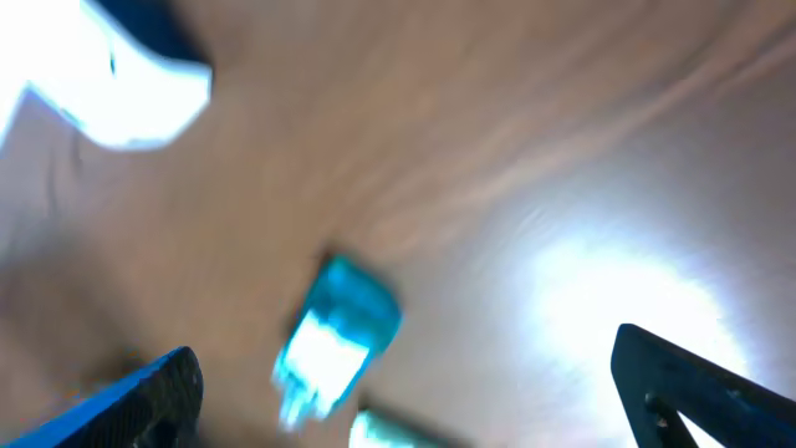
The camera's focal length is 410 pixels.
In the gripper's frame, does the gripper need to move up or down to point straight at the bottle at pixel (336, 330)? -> down
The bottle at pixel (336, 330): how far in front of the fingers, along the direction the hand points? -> about 0.175 meters
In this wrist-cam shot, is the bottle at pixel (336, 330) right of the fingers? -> no
